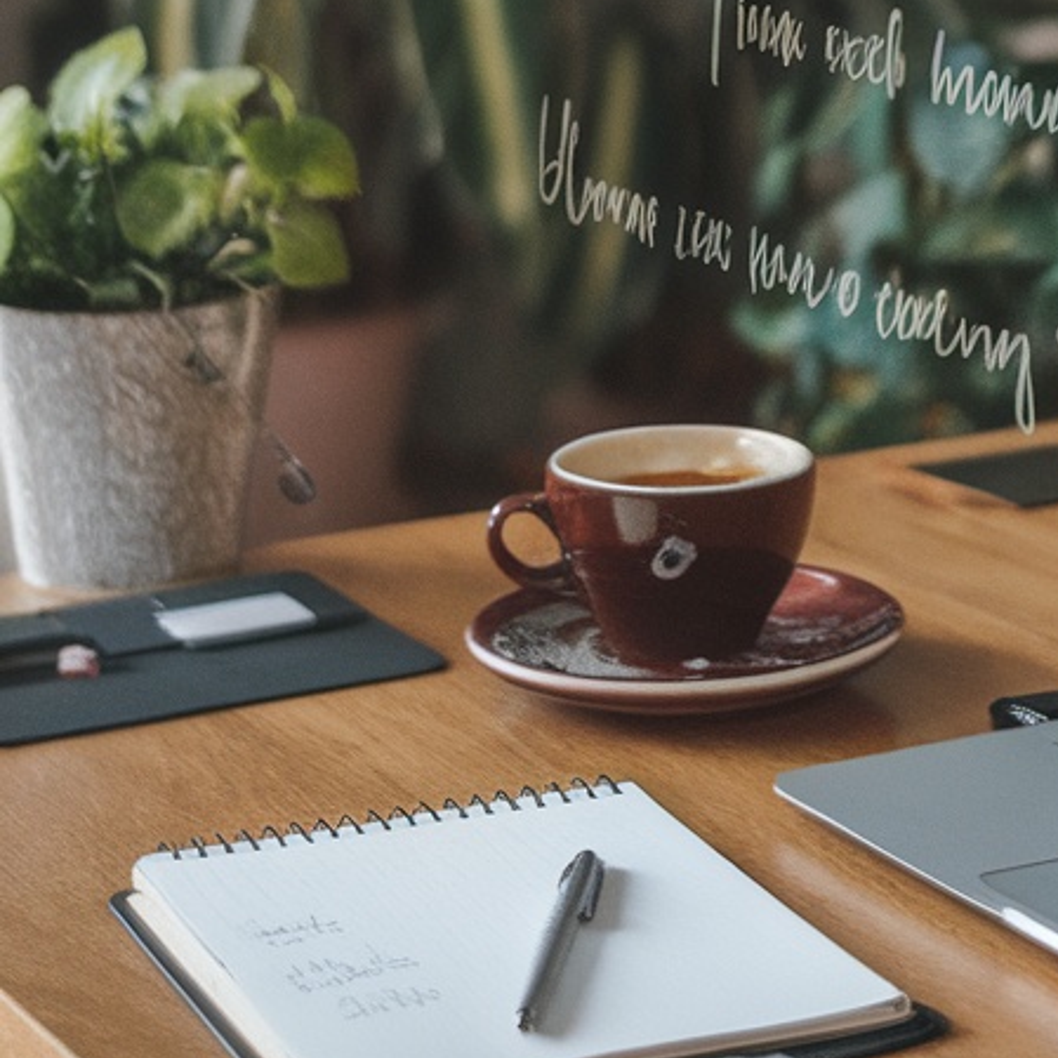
- the saucer at column 741, row 682 end-to-end length: 0.16 m
- the coffee cup at column 670, row 533 width estimate: 0.09 m
- d(the saucer at column 741, row 682, the coffee cup at column 670, row 533): 0.06 m
- camera depth of the saucer at column 741, row 682: 1.93 m
